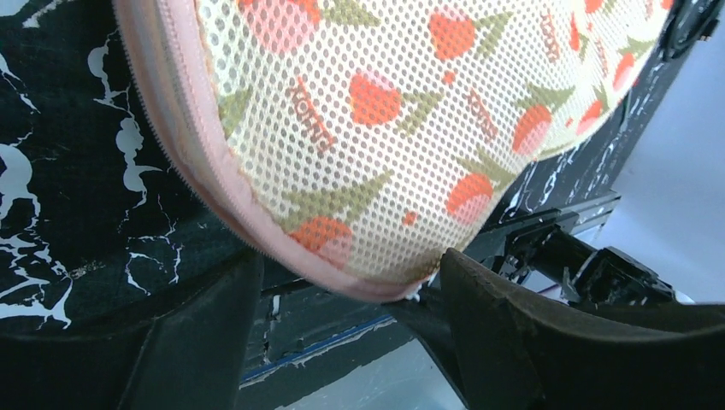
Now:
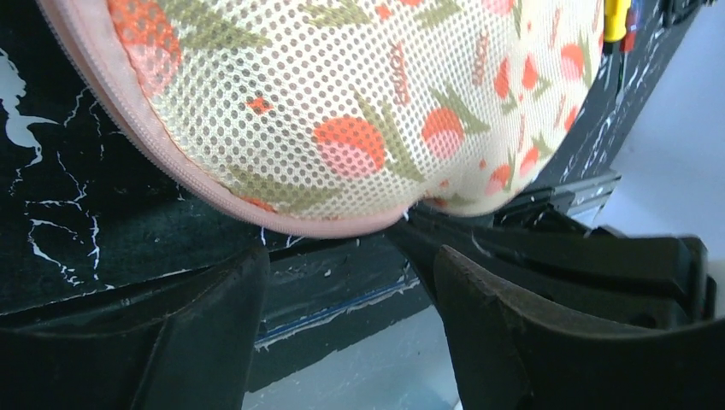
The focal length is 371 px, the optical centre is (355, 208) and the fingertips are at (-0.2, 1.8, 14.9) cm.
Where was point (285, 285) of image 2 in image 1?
[323, 306]
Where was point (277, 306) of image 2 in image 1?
[313, 324]
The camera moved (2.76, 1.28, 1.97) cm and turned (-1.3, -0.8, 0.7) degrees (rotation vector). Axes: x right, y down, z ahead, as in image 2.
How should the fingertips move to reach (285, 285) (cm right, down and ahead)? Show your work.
In image 1: (323, 306)
Lens distortion: small
Corrected for the turn = (323, 306) rotated by (1.3, 0.8, -0.7) degrees = (330, 297)
Disparity in x = 330 - 285 = 45 px
Pixels from centre = 330 - 355 = -25 px
Depth = (focal length * move right - pixels from centre * move ahead) / disparity = (371 * 2.76 - (-25) * 1.97) / 45 = (1023.96 - (-49.25)) / 45 = 1073.21 / 45 = 23.8 cm
Right of the camera = (x - centre x) * depth / focal length = (285 - 355) * 23.8 / 371 = -4.5 cm
Down from the camera = (y - centre y) * depth / focal length = (285 - 208) * 23.8 / 371 = 4.9 cm
Offset = (right, down, depth) - fingertips = (-4.5, 4.9, 23.8) - (-0.2, 1.8, 14.9) = (-4.3, 3.1, 8.9) cm
Is that point where the fingertips would close? no
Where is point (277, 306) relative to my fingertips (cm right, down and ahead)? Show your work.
In image 1: (313, 324)
Lens distortion: small
Corrected for the turn = (313, 324) rotated by (1.3, 0.8, -0.7) degrees = (320, 315)
Disparity in x = 320 - 277 = 43 px
Pixels from centre = 320 - 355 = -35 px
Depth = (focal length * move right - pixels from centre * move ahead) / disparity = (371 * 2.76 - (-35) * 1.97) / 43 = (1023.96 - (-68.95)) / 43 = 1092.91 / 43 = 25.4 cm
Right of the camera = (x - centre x) * depth / focal length = (277 - 355) * 25.4 / 371 = -5.3 cm
Down from the camera = (y - centre y) * depth / focal length = (306 - 208) * 25.4 / 371 = 6.7 cm
Offset = (right, down, depth) - fingertips = (-5.3, 6.7, 25.4) - (-0.2, 1.8, 14.9) = (-5.1, 4.9, 10.5) cm
Is that point where the fingertips would close? no
